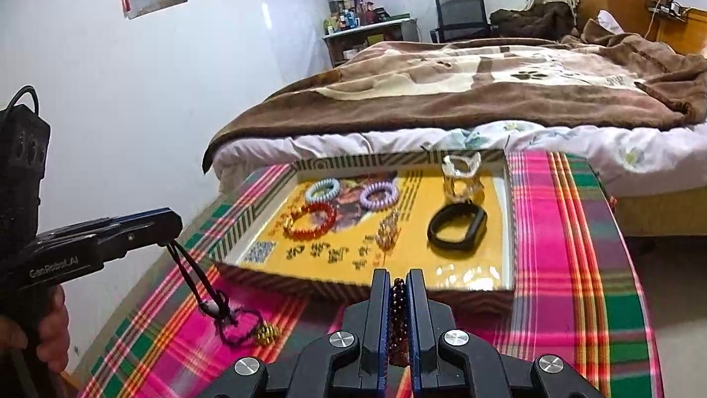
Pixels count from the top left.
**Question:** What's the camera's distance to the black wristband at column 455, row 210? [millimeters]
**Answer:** 326

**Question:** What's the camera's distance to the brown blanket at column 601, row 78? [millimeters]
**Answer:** 891

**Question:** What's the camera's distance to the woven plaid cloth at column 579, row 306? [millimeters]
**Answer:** 212

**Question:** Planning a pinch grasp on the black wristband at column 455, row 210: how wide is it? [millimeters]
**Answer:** 58

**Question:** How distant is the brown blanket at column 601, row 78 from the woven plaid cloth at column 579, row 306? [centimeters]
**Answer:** 107.9

